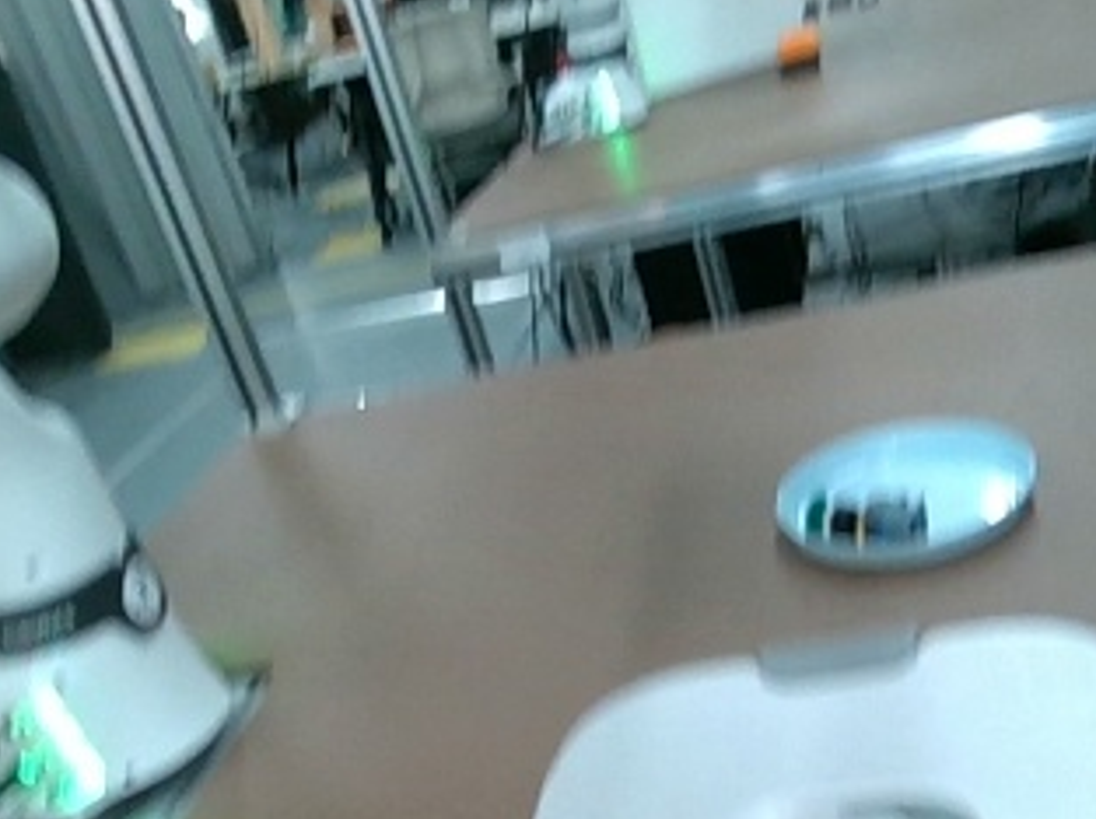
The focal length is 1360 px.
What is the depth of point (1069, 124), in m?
1.892
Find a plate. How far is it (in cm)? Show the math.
Position in the image: (908, 495)
Edge pixels: (779, 495), (1031, 495)
Size in the image = 1031 - 779 = 252 px
True size ≈ 18.1 cm
Distance from the camera = focal length · true size / size in the image = 1360 · 18.1 / 252 = 97.7 cm
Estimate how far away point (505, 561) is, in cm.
106.6
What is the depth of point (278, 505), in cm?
130.1
